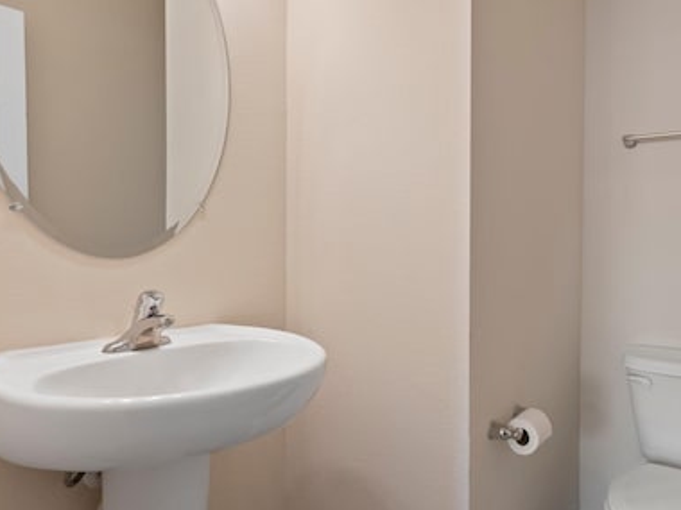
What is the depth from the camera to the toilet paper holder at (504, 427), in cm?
124.0
